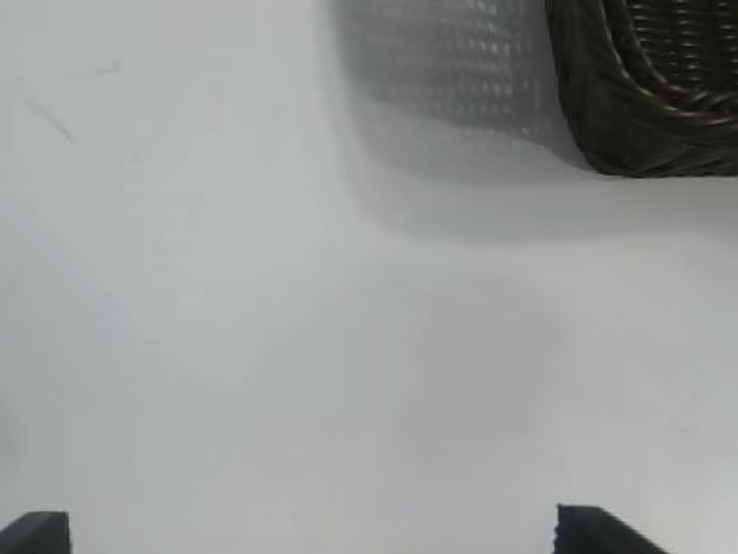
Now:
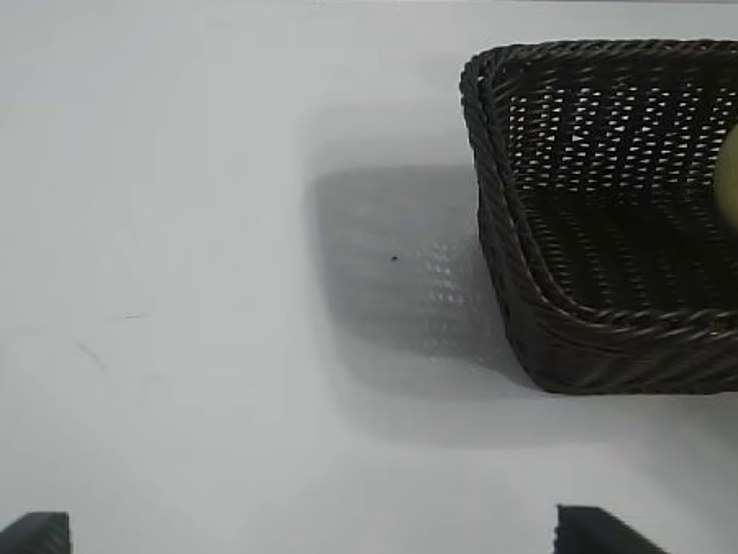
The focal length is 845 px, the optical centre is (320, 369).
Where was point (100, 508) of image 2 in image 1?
[83, 319]
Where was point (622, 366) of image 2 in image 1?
[703, 153]
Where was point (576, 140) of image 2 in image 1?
out of view
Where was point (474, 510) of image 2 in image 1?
[508, 320]
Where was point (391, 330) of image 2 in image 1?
[419, 91]
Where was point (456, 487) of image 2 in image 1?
[488, 293]
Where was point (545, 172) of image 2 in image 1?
out of view
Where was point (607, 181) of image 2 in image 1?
out of view
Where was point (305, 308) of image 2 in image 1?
[315, 62]
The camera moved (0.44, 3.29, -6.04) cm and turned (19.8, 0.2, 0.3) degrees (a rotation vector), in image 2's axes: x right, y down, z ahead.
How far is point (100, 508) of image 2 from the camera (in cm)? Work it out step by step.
In image 1: (83, 319)
Lens distortion: small
With the camera's turn undone = (83, 319) rotated by (-19.8, -0.2, -0.3) degrees = (71, 619)
Parallax in y = 619 - 508 = 111 px
Pixels from centre = 619 - 369 = 250 px
Depth = (focal length · move down - pixels from centre · move ahead) / parallax = (845 · 3.29 - 250 · (-6.04)) / 111 = (2780.05 - (-1510)) / 111 = 4290.05 / 111 = 38.6 cm
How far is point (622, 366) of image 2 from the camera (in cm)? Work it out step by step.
In image 1: (703, 153)
Lens distortion: small
With the camera's turn undone = (703, 153) rotated by (-19.8, -0.2, -0.3) degrees = (689, 448)
Parallax in y = 448 - 366 = 82 px
Pixels from centre = 448 - 369 = 79 px
Depth = (focal length · move down - pixels from centre · move ahead) / parallax = (845 · 3.29 - 79 · (-6.04)) / 82 = (2780.05 - (-477.16)) / 82 = 3257.21 / 82 = 39.7 cm
